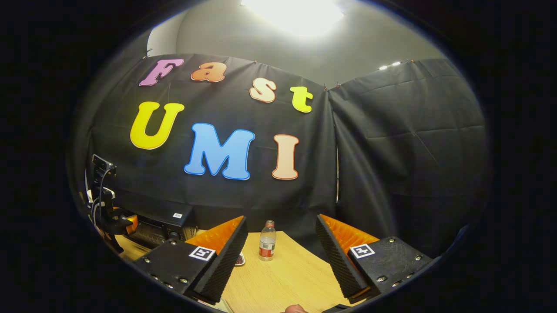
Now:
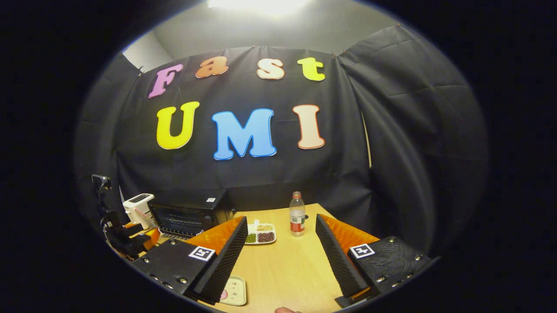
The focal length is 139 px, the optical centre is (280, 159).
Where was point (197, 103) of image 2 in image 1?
[182, 107]
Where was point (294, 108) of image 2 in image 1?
[275, 137]
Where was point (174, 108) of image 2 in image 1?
[157, 105]
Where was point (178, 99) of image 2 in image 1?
[165, 96]
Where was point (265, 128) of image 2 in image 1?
[242, 151]
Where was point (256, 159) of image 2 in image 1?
[228, 181]
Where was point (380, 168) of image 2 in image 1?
[347, 204]
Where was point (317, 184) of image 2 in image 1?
[284, 213]
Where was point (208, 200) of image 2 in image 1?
[174, 215]
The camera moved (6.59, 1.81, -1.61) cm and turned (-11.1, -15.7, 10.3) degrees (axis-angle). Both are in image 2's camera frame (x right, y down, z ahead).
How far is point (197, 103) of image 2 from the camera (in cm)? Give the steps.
Match in image 1: (182, 107)
Lens distortion: too large to triangulate
Depth ≈ 66.3 cm
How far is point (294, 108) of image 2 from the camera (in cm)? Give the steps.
Match in image 1: (275, 137)
Lens distortion: too large to triangulate
Depth ≈ 77.6 cm
